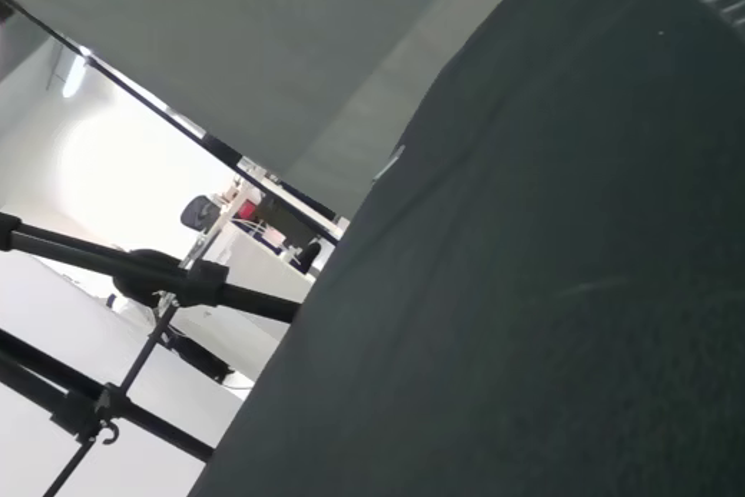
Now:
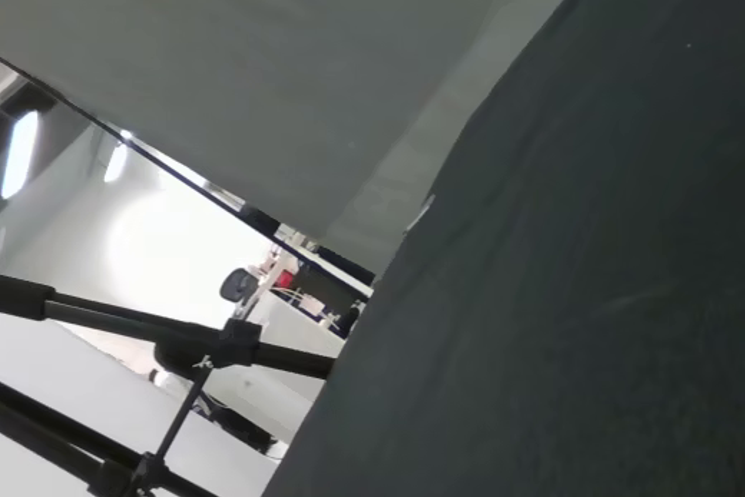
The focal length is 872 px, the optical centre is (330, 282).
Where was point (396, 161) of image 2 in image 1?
[365, 99]
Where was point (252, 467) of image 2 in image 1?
[211, 399]
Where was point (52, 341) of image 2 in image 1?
[13, 267]
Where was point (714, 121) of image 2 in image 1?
[678, 121]
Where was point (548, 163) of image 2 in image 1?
[519, 135]
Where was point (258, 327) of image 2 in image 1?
[225, 268]
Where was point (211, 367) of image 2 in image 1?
[177, 306]
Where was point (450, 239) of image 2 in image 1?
[419, 198]
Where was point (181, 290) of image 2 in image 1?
[139, 213]
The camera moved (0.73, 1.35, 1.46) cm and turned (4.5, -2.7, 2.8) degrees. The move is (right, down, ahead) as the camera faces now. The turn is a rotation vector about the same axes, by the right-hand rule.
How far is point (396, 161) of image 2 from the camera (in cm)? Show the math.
In image 1: (365, 99)
Lens distortion: small
With the camera's turn undone = (365, 99) rotated by (-4.5, 2.7, -2.8) degrees = (398, 167)
Parallax in y = 167 - 161 = 6 px, too small to triangulate
Estimated depth ≈ 215.2 cm
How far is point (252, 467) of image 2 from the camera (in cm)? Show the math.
In image 1: (211, 399)
Lens distortion: small
With the camera's turn undone = (211, 399) rotated by (-4.5, 2.7, -2.8) degrees = (259, 474)
Parallax in x = 259 - 252 = 7 px, too small to triangulate
Estimated depth ≈ 261.4 cm
